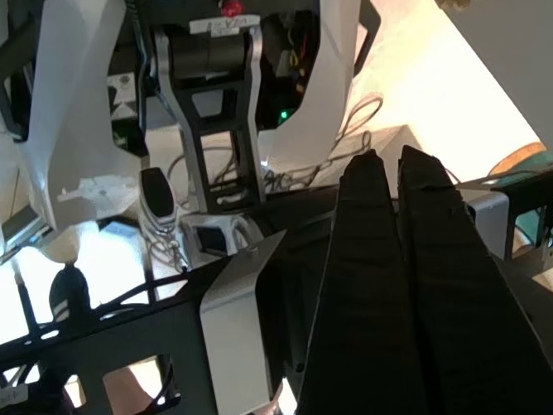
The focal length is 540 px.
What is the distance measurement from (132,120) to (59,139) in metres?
0.117

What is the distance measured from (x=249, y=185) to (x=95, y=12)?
0.370 metres

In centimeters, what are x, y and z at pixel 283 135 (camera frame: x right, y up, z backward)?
(1.5, 13.2, -99.3)

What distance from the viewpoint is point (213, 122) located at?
84.9 cm

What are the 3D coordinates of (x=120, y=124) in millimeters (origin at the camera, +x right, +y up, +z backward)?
(-234, 126, -856)

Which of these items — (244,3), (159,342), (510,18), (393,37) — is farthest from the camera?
(393,37)

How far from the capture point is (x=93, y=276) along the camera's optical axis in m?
1.610

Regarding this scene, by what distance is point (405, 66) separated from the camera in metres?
1.403

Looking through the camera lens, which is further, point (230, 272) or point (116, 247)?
point (116, 247)

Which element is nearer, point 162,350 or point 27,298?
point 162,350

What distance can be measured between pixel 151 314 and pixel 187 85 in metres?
0.468

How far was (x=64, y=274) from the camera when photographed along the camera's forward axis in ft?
4.971

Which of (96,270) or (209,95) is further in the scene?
(96,270)

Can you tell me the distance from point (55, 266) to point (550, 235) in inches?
50.45

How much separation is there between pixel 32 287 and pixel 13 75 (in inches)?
37.72

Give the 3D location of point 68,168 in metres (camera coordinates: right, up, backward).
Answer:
(-0.306, 0.059, -0.850)

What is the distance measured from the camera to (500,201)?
0.562 metres

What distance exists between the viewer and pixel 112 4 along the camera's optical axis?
648 mm

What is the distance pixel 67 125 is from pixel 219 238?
0.868 feet

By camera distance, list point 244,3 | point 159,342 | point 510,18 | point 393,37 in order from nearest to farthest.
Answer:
1. point 510,18
2. point 159,342
3. point 244,3
4. point 393,37

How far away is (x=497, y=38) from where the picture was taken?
0.716ft

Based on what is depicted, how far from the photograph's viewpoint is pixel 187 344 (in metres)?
0.462

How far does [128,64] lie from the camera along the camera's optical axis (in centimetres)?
76.4
